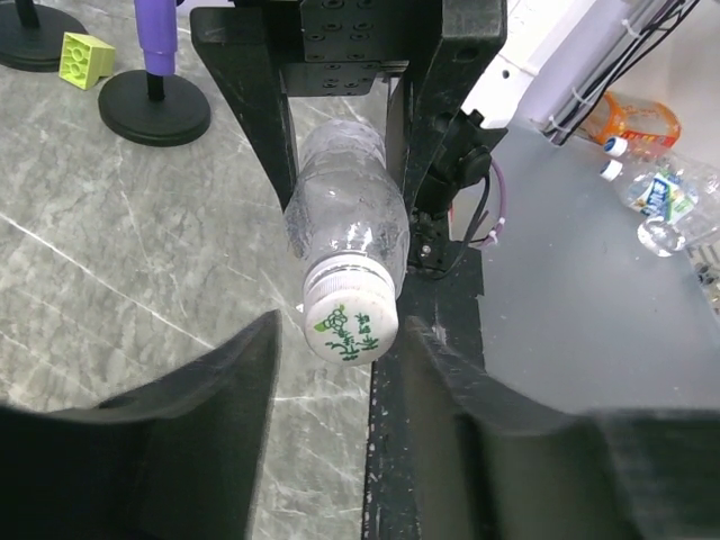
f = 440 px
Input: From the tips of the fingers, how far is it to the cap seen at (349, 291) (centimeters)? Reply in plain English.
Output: The gap between the jaw tips and the cap seen at (349, 291) is about 2.2 centimetres.
